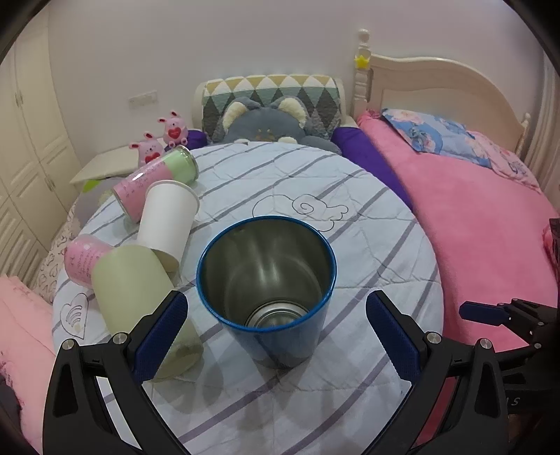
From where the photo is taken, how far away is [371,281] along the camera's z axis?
0.662 feet

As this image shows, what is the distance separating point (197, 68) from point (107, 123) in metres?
0.81

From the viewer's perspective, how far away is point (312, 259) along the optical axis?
0.380 feet

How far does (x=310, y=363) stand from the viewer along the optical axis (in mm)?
152

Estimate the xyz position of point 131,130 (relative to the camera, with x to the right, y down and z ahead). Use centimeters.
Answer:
(-99.2, -69.3, 113.1)

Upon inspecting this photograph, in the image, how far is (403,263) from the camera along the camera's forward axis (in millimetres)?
212

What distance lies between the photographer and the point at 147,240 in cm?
18.6

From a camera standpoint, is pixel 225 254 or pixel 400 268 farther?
pixel 400 268

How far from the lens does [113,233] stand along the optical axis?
0.26 meters

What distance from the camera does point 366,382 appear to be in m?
0.13

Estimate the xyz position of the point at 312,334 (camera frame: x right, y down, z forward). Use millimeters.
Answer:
(19, 54, 101)

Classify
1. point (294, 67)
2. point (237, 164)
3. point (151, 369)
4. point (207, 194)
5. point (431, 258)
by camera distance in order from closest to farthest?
point (151, 369) → point (431, 258) → point (207, 194) → point (237, 164) → point (294, 67)

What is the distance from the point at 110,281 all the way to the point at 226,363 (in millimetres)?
117

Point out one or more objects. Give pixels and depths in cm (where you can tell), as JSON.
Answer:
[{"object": "blue metal cup", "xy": [270, 291], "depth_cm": 14.4}, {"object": "striped quilt-covered round table", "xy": [350, 210], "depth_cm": 27.7}, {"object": "pink bed", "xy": [473, 210]}, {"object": "grey plush toy", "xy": [266, 123], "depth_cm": 80.5}, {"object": "white paper cup", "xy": [168, 217], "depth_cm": 20.7}]

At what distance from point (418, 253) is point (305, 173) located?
0.21 m

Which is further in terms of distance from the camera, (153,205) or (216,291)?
(153,205)

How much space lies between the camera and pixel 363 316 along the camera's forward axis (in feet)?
0.58

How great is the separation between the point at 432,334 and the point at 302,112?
3.072 ft
